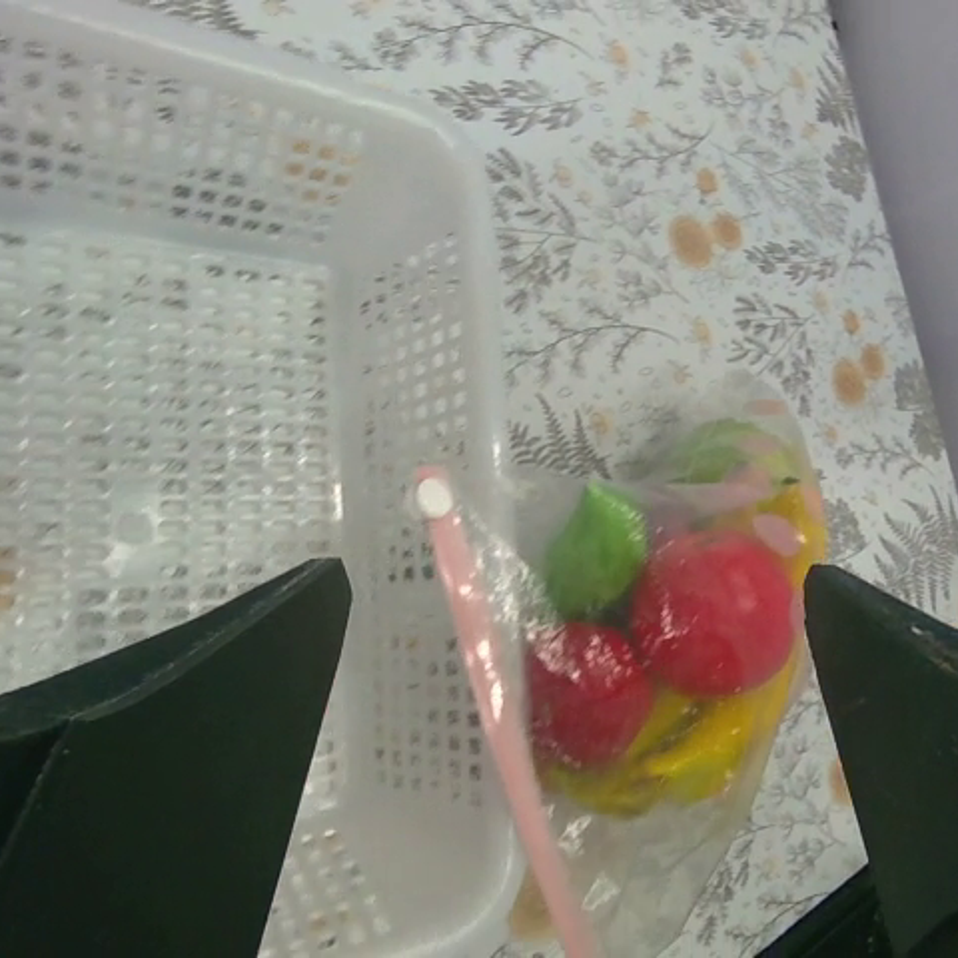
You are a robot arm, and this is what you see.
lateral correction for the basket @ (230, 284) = left
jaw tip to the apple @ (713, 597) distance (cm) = 20.3
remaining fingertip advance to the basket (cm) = 23.1
